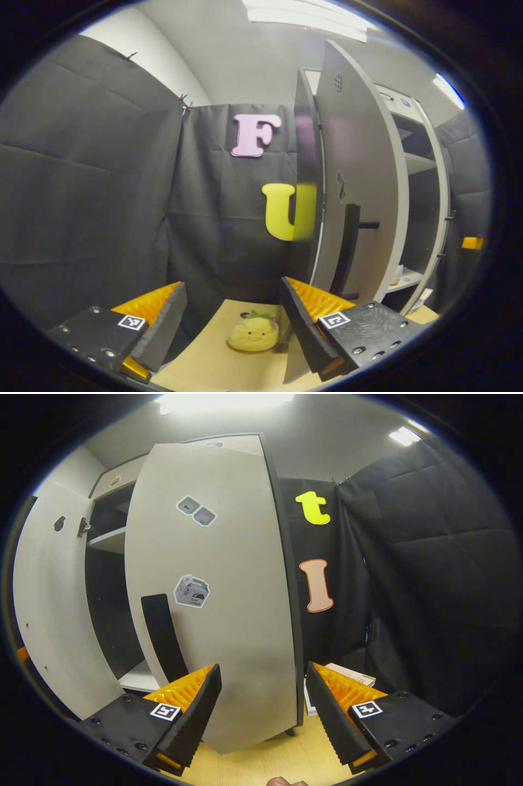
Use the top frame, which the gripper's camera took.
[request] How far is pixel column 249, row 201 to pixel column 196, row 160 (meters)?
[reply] I get 0.419 meters.
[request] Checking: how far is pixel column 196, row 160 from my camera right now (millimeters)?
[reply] About 967 millimeters from the camera.
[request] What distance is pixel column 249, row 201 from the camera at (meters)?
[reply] Roughly 0.945 meters.
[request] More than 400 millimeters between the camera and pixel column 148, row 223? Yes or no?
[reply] Yes.
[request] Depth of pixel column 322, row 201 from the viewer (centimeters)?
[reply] Around 38.8 centimeters.
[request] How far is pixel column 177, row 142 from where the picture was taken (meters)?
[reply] Its depth is about 0.971 meters.
